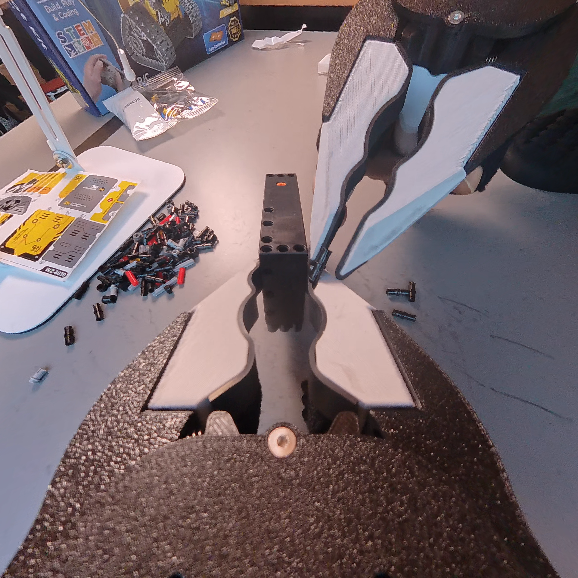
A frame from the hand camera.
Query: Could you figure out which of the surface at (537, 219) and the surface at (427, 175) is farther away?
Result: the surface at (537, 219)
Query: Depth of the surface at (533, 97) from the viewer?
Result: 9.2 cm
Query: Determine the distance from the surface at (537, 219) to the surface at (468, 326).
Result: 13.3 cm
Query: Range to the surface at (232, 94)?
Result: 37.1 cm
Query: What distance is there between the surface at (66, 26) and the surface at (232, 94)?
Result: 20.1 cm
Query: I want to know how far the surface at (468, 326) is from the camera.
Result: 17.5 cm
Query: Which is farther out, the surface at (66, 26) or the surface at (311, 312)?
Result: the surface at (66, 26)
